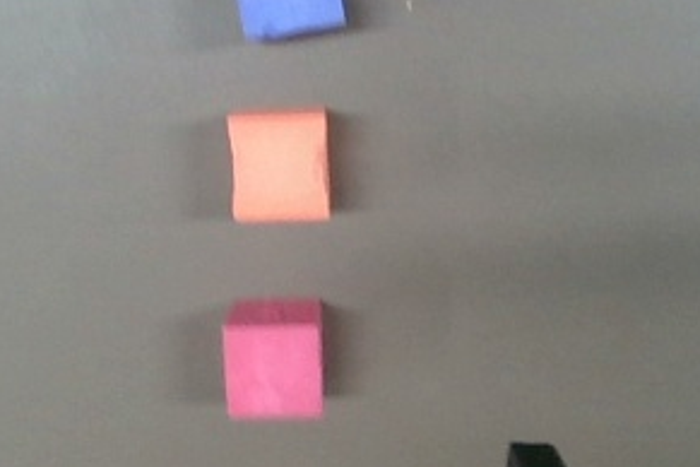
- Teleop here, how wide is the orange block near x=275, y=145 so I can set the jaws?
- Roughly 0.059 m
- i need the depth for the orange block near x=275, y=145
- Roughly 0.568 m
